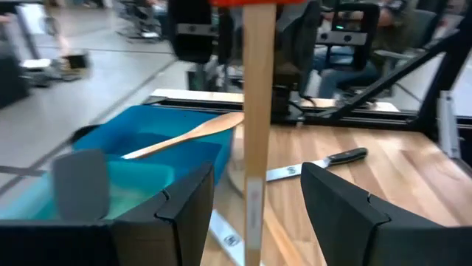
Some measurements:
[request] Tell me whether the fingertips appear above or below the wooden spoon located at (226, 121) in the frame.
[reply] below
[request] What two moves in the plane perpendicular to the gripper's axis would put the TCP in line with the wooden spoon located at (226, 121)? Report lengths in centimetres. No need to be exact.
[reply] 3 centimetres to the left, then 9 centimetres down
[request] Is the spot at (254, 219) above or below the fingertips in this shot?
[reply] below
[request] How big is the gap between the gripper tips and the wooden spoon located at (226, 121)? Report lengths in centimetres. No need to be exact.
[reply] 40 centimetres
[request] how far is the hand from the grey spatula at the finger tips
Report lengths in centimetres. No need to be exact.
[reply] 34 centimetres
